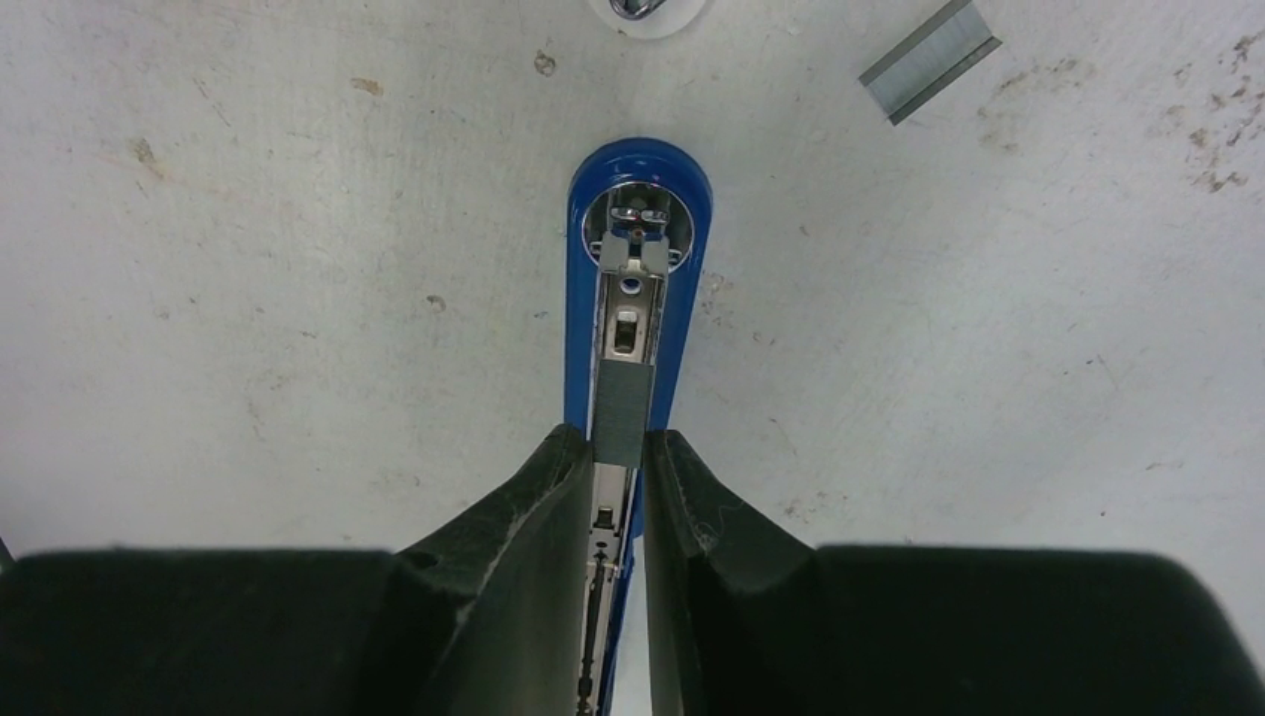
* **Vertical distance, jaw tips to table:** 5.3 centimeters
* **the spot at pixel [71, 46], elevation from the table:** 0.0 centimeters
